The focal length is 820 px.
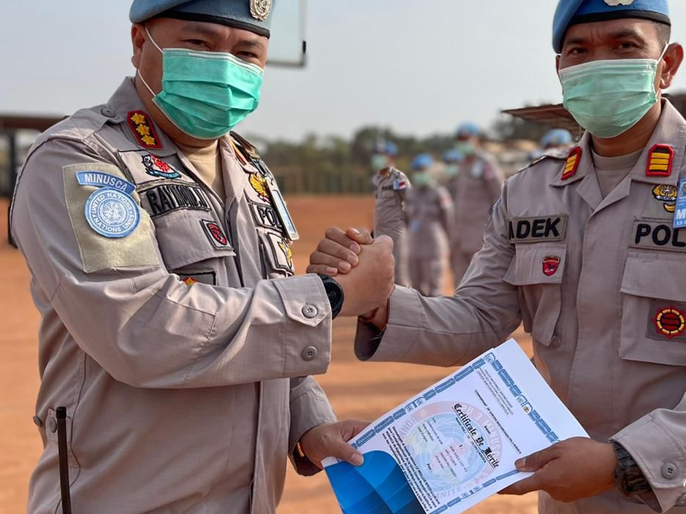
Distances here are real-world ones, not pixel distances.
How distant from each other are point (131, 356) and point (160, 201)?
1.31 ft

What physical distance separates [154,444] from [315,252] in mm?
604

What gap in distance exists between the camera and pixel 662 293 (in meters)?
2.06

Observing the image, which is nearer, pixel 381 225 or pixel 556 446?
pixel 556 446

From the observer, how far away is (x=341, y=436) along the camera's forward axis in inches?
87.6

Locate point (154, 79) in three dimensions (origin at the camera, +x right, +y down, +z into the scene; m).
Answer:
(-0.50, -0.48, 2.21)

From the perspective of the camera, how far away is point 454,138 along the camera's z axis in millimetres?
12503

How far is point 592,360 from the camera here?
2.19 metres

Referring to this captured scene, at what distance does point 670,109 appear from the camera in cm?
234

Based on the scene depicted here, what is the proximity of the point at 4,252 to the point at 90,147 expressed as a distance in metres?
21.5

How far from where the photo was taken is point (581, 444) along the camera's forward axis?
1887 millimetres

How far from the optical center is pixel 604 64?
2.25 m

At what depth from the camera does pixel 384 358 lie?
2.40 m

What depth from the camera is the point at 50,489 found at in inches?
81.1

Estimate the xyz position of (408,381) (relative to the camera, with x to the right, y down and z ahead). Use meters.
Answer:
(0.68, 1.28, 8.58)

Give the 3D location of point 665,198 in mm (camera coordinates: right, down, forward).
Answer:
(867, -155, 2155)

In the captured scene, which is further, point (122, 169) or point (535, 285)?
point (535, 285)

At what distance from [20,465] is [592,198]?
16.8ft

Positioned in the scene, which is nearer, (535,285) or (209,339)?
(209,339)

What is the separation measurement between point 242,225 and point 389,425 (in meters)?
0.65

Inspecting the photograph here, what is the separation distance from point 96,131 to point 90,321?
19.6 inches
